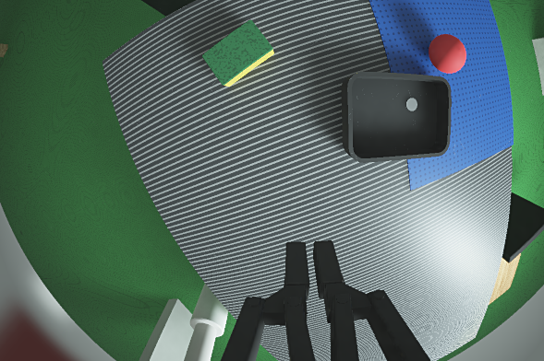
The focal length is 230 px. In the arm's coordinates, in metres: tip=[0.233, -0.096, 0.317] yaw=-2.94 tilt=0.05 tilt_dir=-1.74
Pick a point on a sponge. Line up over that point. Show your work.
Sponge: pixel (238, 53)
Where the gripper would land: (293, 152)
Offset right in the image ~ -0.075 m
Offset up in the image ~ 0.146 m
Image right, in the arm's axes = (cos(yaw), sin(yaw)) = (cos(-2.94), sin(-2.94)) = (-0.980, -0.200)
Image up, in the arm's axes = (-sin(yaw), cos(yaw)) = (0.200, -0.980)
Move = offset right * image right + offset up * image up = -0.075 * (-0.980, -0.200) + 0.146 * (0.200, -0.980) = (0.103, -0.128) m
Target = tip + move = (0.233, -0.096) + (0.103, -0.128) = (0.336, -0.224) m
Distance to move = sqrt(0.103**2 + (-0.128)**2) = 0.164 m
Lined up already (within 0.02 m)? 0.164 >= 0.02, so no
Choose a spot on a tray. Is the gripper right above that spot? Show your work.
Tray: pixel (392, 117)
Where the gripper would land: (293, 152)
Offset right in the image ~ 0.159 m
Offset up in the image ~ 0.056 m
Image right, in the arm's axes = (cos(yaw), sin(yaw)) = (cos(-2.94), sin(-2.94)) = (-0.980, -0.200)
Image up, in the arm's axes = (-sin(yaw), cos(yaw)) = (0.200, -0.980)
Move = offset right * image right + offset up * image up = 0.159 * (-0.980, -0.200) + 0.056 * (0.200, -0.980) = (-0.145, -0.087) m
Target = tip + move = (0.233, -0.096) + (-0.145, -0.087) = (0.088, -0.183) m
Distance to move = sqrt((-0.145)**2 + (-0.087)**2) = 0.169 m
Lined up (within 0.02 m)? 0.169 >= 0.02, so no
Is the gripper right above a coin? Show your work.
Coin: pixel (411, 104)
Where the gripper would land: (293, 152)
Offset right in the image ~ 0.195 m
Offset up in the image ~ 0.080 m
Image right, in the arm's axes = (cos(yaw), sin(yaw)) = (cos(-2.94), sin(-2.94)) = (-0.980, -0.200)
Image up, in the arm's axes = (-sin(yaw), cos(yaw)) = (0.200, -0.980)
Move = offset right * image right + offset up * image up = 0.195 * (-0.980, -0.200) + 0.080 * (0.200, -0.980) = (-0.175, -0.117) m
Target = tip + move = (0.233, -0.096) + (-0.175, -0.117) = (0.058, -0.213) m
Distance to move = sqrt((-0.175)**2 + (-0.117)**2) = 0.211 m
Lined up (within 0.02 m)? 0.211 >= 0.02, so no
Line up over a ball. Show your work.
Ball: pixel (447, 53)
Where the gripper would land: (293, 152)
Offset right in the image ~ 0.232 m
Offset up in the image ~ 0.163 m
Image right, in the arm's axes = (cos(yaw), sin(yaw)) = (cos(-2.94), sin(-2.94)) = (-0.980, -0.200)
Image up, in the arm's axes = (-sin(yaw), cos(yaw)) = (0.200, -0.980)
Move = offset right * image right + offset up * image up = 0.232 * (-0.980, -0.200) + 0.163 * (0.200, -0.980) = (-0.195, -0.206) m
Target = tip + move = (0.233, -0.096) + (-0.195, -0.206) = (0.038, -0.302) m
Distance to move = sqrt((-0.195)**2 + (-0.206)**2) = 0.284 m
Lined up already (within 0.02 m)? 0.284 >= 0.02, so no
